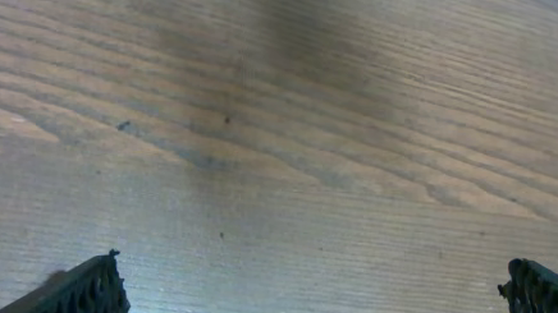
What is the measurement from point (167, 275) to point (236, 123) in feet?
0.337

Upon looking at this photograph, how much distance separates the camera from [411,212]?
292 millimetres

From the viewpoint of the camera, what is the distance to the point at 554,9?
1.148 ft

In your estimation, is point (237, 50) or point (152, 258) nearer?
point (152, 258)

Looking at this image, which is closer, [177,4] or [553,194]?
[177,4]

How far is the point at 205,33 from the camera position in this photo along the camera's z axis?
0.288 m

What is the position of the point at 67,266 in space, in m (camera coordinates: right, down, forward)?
(-0.119, 0.062, 0.252)

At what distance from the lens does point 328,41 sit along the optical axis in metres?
0.303

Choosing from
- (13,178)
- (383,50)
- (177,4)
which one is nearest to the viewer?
(13,178)

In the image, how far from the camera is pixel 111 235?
25.8cm

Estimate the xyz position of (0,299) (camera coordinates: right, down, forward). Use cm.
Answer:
(-14.8, 7.7, 24.4)

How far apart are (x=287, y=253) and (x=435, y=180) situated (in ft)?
0.400

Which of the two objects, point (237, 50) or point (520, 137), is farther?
point (520, 137)

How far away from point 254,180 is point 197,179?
35 mm

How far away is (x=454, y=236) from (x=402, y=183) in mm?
56

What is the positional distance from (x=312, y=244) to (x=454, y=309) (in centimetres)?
11.4

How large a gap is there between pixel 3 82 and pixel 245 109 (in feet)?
0.466

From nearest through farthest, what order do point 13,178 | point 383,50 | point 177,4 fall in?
point 13,178 < point 177,4 < point 383,50

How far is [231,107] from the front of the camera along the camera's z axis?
283 mm

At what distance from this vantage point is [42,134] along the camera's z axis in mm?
261

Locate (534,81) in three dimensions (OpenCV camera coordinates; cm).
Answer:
(21.9, -6.5, 33.2)

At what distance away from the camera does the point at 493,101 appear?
0.320m

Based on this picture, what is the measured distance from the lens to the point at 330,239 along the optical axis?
280mm
